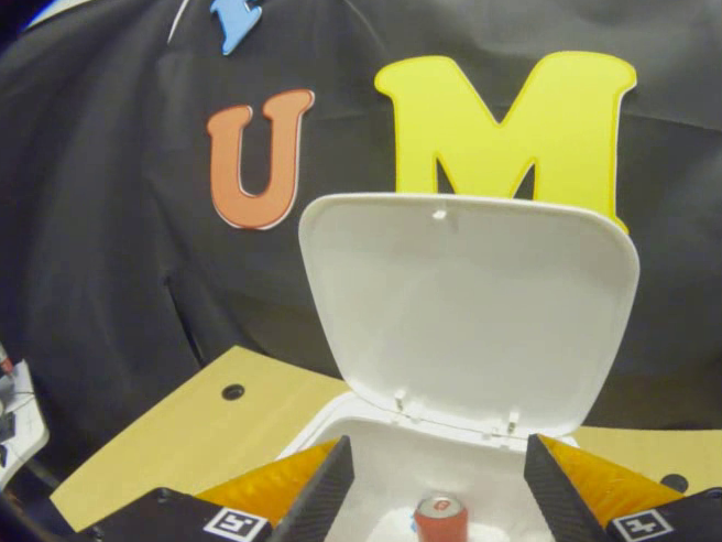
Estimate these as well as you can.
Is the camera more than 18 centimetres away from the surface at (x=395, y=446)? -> Yes
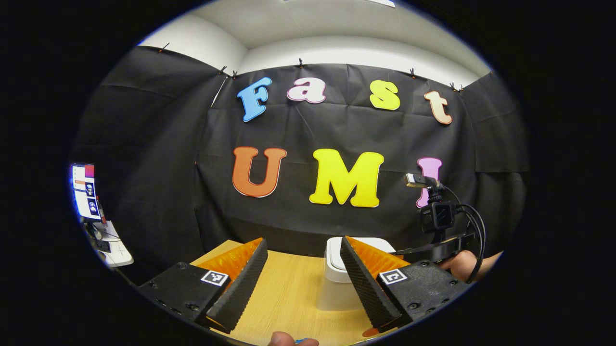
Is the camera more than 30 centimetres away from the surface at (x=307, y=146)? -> Yes
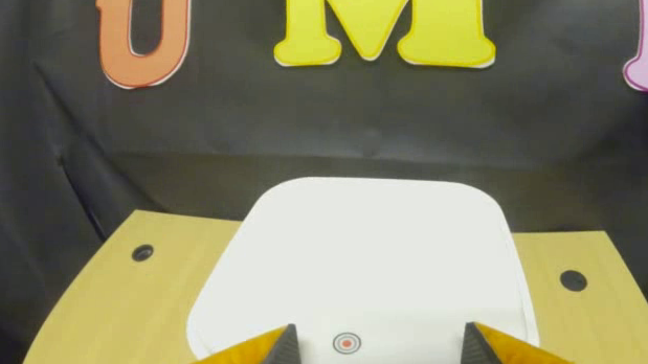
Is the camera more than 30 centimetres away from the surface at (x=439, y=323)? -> No
